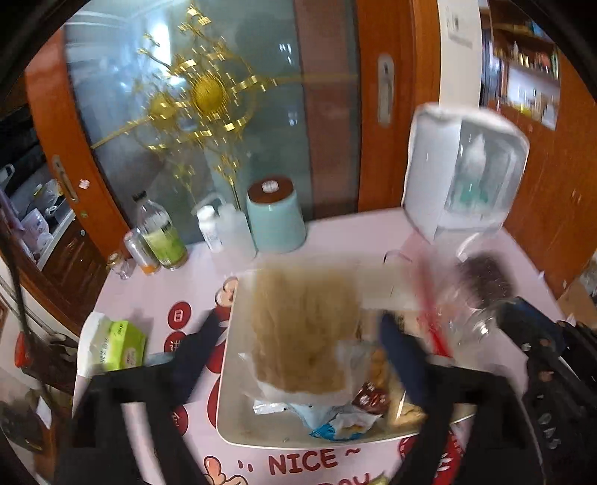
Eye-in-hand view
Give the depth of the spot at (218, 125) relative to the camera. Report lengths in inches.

About 15.1 inches

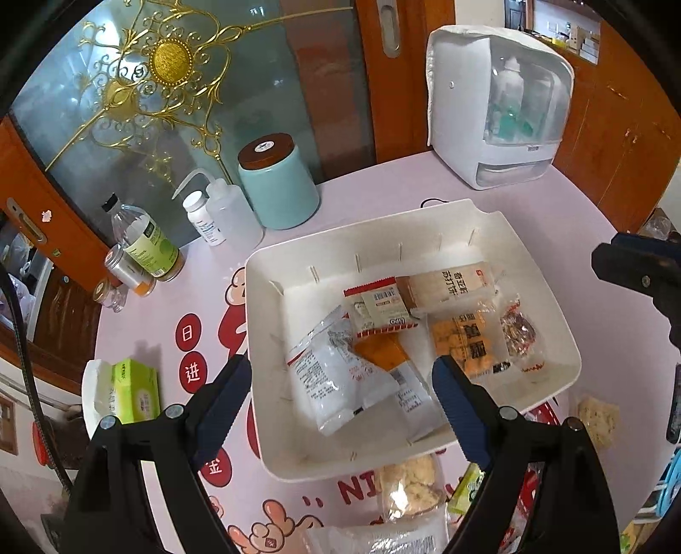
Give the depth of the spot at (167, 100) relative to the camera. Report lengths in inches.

About 10.4 inches

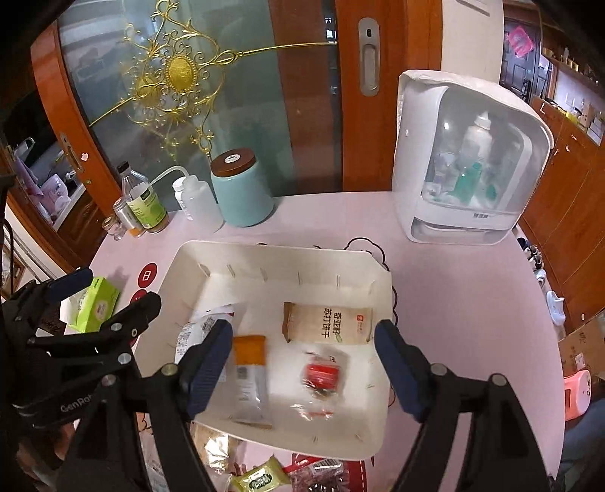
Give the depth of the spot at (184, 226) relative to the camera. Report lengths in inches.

About 19.6 inches

